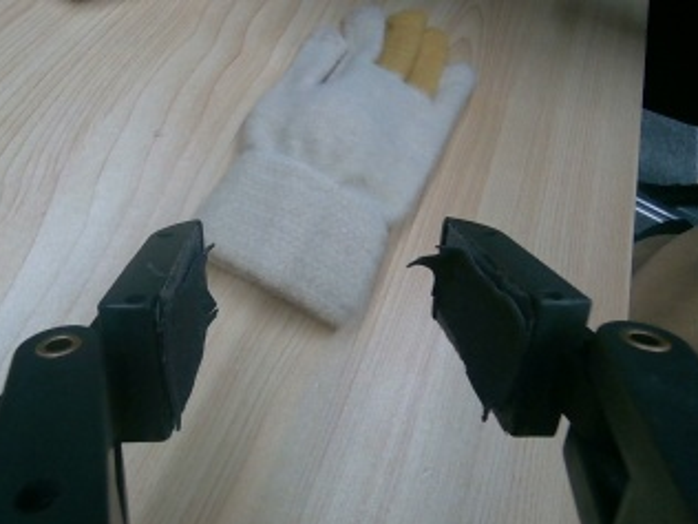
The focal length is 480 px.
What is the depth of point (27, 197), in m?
0.195
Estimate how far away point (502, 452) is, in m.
0.183
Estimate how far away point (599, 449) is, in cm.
6.8
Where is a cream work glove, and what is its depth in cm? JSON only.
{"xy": [347, 127], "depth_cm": 21.7}
